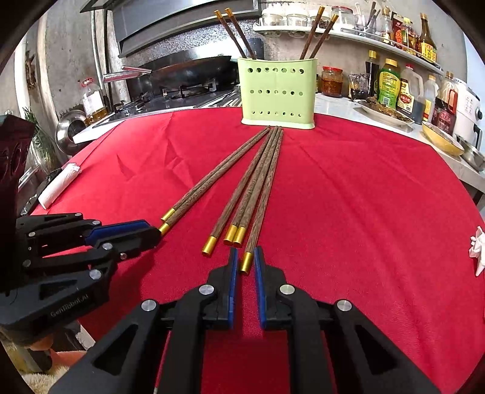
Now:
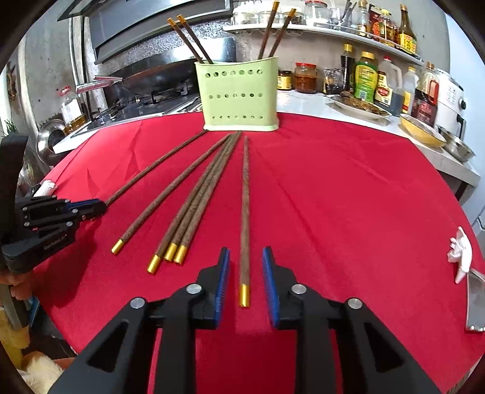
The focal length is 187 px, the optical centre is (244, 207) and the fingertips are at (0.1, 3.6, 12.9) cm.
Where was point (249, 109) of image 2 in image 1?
[289, 107]
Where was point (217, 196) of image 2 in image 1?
[269, 183]
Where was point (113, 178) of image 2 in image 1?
[150, 163]
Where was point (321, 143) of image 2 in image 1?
[357, 144]
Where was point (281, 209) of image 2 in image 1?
[331, 200]
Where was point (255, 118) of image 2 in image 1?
[293, 116]
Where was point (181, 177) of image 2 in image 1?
[229, 164]
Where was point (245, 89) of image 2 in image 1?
[287, 87]
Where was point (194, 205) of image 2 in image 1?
[249, 190]
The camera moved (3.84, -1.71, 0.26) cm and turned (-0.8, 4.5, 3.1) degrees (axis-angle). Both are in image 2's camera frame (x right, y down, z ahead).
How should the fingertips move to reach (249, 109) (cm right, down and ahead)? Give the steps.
In image 1: (289, 107)
Lens distortion: too large to triangulate
Depth ≈ 29.0 cm
Right of the camera ≈ 0.9 cm
Down from the camera ≈ -16.7 cm
Offset = (right, down, depth) - fingertips = (0.9, -16.7, 29.0) - (0.1, 3.6, 12.9) = (0.8, -20.3, 16.1) cm
Between the fingers? no
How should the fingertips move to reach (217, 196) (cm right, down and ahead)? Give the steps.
In image 1: (269, 183)
Lens distortion: small
With the camera's turn undone = (269, 183) rotated by (0.8, -4.5, -3.1) degrees = (253, 180)
Disparity in x = 253 - 217 = 36 px
Pixels from centre = 253 - 244 = 9 px
Depth = (focal length × move right - pixels from centre × move ahead) / disparity = (187 × 3.84 - 9 × 0.26) / 36 = (718.08 - 2.34) / 36 = 715.74 / 36 = 19.9 cm
Right of the camera = (x - centre x) × depth / focal length = (217 - 244) × 19.9 / 187 = -2.9 cm
Down from the camera = (y - centre y) × depth / focal length = (196 - 207) × 19.9 / 187 = -1.2 cm
Offset = (right, down, depth) - fingertips = (-2.9, -1.2, 19.9) - (0.1, 3.6, 12.9) = (-3.0, -4.8, 7.0) cm
Between the fingers? no
